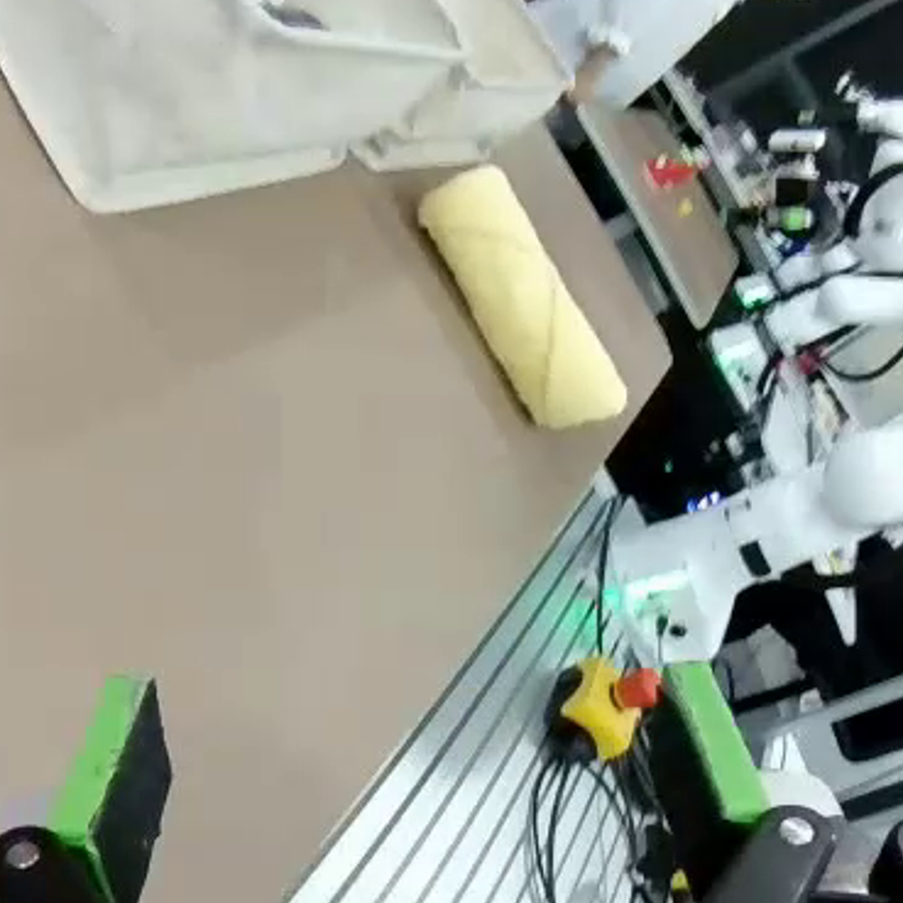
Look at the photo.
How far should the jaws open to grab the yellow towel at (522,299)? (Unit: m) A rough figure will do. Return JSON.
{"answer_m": 0.08}
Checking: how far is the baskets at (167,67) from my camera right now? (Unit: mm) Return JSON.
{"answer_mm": 375}
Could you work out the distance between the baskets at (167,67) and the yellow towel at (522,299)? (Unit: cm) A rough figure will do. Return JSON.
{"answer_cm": 37}
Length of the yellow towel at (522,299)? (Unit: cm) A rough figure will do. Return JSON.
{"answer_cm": 22}
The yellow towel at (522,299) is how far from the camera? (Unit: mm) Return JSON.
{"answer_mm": 678}
